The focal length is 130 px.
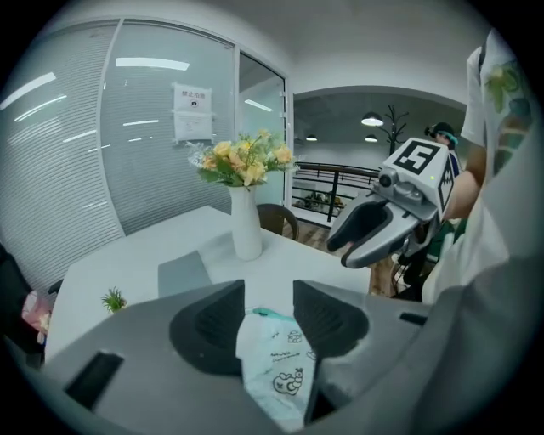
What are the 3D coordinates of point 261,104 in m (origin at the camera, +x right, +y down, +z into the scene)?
(-0.136, -1.503, 1.397)

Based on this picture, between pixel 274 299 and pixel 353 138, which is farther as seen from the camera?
pixel 353 138

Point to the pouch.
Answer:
(276,374)

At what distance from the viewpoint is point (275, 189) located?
84.87 inches

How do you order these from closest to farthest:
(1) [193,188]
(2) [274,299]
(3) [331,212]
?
1. (2) [274,299]
2. (1) [193,188]
3. (3) [331,212]

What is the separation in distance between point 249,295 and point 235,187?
265 millimetres

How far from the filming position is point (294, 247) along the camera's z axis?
17.59 inches

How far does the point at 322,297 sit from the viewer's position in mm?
66

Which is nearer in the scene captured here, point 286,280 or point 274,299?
point 274,299

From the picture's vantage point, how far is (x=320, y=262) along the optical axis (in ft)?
1.231

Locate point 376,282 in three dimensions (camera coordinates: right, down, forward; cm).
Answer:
(113.9, 71.4, 106.4)

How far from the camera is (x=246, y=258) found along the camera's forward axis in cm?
38.7

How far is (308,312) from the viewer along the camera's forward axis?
77 mm

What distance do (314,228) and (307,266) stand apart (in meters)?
1.843

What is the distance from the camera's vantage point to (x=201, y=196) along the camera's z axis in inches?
40.34

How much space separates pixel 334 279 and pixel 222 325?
33.9 centimetres

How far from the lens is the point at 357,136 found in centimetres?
290.6

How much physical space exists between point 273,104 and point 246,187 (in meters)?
2.021
